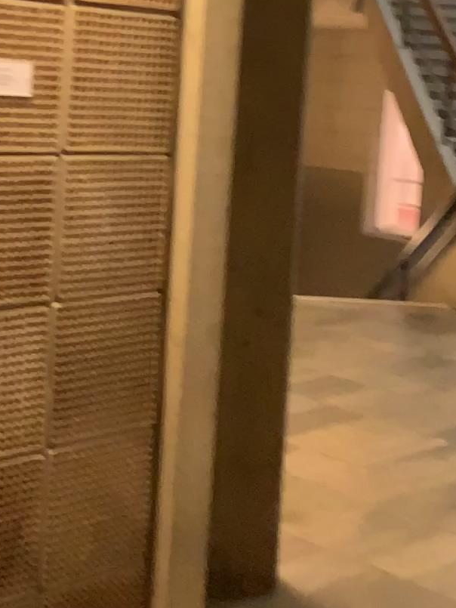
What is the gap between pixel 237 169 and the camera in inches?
128

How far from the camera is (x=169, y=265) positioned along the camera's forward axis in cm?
219

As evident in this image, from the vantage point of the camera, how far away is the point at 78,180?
6.62ft

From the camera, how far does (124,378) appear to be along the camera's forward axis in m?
2.18

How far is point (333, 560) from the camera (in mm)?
3856

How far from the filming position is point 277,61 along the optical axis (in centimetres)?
335

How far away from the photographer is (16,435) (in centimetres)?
202

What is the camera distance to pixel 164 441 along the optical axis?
2255 mm

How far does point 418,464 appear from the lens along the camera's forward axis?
482cm
